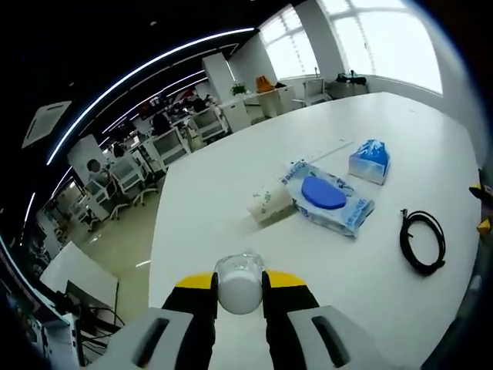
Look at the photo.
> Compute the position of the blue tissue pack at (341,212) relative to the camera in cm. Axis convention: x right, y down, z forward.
(19.0, 3.2, 27.7)
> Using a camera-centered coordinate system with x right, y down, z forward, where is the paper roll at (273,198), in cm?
(5.6, 0.5, 31.4)
